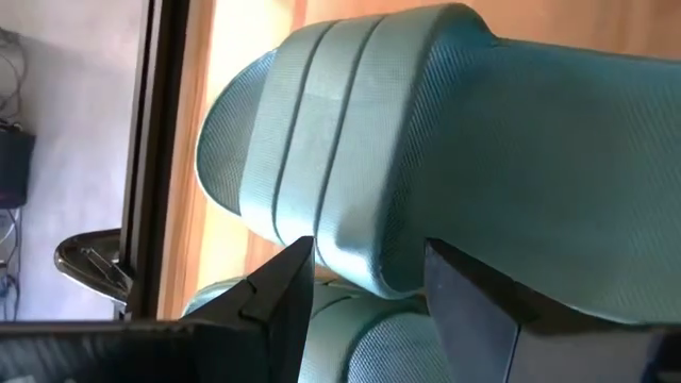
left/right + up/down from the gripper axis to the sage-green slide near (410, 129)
Right: 1.0 centimeters, then up: 3.8 centimeters
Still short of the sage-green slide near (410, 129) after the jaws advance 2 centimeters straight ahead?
No
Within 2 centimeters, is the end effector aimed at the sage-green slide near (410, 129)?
No
